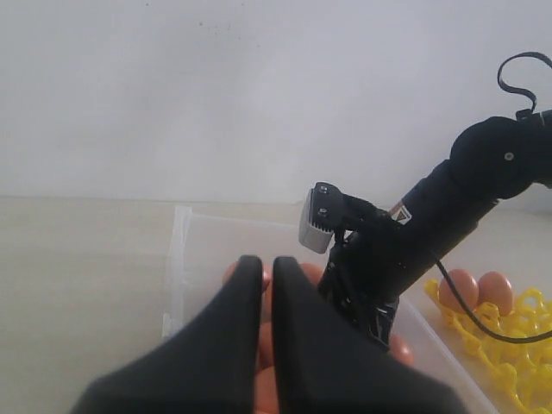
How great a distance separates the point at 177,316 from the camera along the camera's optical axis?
16.84 inches

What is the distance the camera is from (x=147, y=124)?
628mm

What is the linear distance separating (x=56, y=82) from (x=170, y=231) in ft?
0.818

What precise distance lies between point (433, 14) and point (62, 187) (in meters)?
0.624

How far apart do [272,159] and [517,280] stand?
1.365 ft

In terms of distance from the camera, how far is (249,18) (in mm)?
594

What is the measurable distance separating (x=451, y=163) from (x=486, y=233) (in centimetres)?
52.7

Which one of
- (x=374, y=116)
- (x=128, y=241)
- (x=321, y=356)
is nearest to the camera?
(x=321, y=356)

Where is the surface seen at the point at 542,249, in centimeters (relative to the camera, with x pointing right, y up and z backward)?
(47.1, -10.8, -75.2)

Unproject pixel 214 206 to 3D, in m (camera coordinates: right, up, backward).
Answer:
(-0.102, -0.032, -0.716)

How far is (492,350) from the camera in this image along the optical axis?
445 mm

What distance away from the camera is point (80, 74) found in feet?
1.875

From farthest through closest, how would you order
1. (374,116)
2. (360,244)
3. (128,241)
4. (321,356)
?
(374,116) → (128,241) → (360,244) → (321,356)

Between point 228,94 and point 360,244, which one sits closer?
point 360,244

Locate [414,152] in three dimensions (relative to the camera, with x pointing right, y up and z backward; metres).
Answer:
(0.257, 0.066, -0.783)

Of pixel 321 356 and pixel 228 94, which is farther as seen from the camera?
pixel 228 94

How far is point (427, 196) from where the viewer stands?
346mm

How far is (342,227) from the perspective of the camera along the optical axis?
356mm

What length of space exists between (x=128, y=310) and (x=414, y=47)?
56.6cm

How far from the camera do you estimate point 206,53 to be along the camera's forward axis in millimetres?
600

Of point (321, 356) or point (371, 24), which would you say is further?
point (371, 24)

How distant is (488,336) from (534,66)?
54.5cm

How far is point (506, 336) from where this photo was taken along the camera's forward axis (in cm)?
45.8
